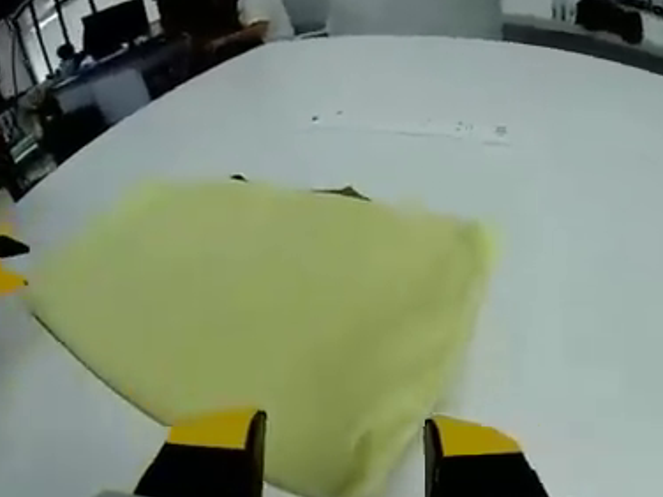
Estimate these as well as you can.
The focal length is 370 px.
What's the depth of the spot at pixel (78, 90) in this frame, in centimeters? around 194.1 centimeters
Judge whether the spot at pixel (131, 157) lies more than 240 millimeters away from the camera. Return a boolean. true
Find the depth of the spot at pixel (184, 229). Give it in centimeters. around 30.9 centimeters
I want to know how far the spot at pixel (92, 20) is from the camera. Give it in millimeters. around 1898 millimeters
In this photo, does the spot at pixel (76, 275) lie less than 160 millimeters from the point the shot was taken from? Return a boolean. false
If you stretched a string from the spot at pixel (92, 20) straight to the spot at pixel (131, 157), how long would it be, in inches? around 99.0 inches
